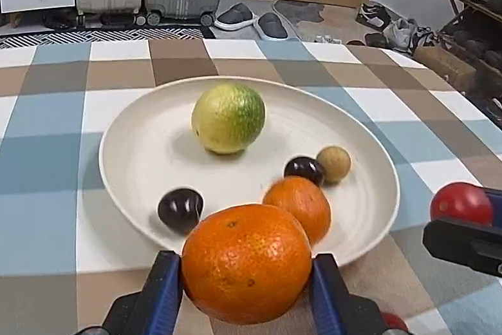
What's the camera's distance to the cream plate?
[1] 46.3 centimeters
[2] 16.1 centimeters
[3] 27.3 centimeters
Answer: 3
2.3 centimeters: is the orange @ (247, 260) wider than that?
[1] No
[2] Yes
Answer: 2
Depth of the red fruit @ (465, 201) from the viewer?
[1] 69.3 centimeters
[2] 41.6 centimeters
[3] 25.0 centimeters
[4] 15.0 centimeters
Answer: 4
